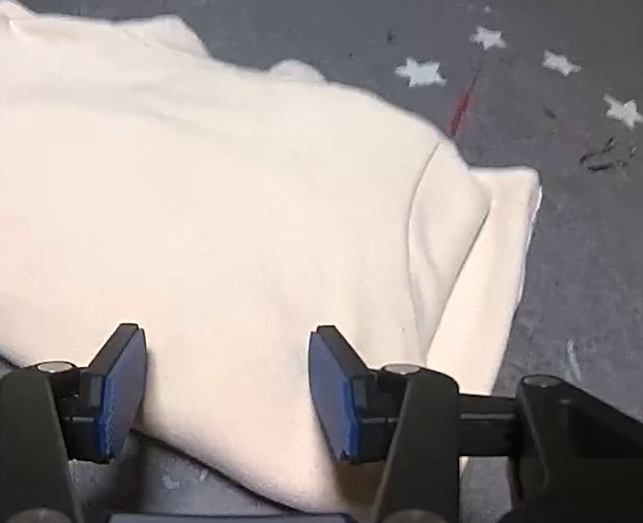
How far does the camera sit from pixel 81,300?

17.7 centimetres

I'd like the distance from the camera to pixel 410,268.

20.1 centimetres

Out of pixel 150,275 and pixel 114,369, which one is the farther away?

pixel 150,275

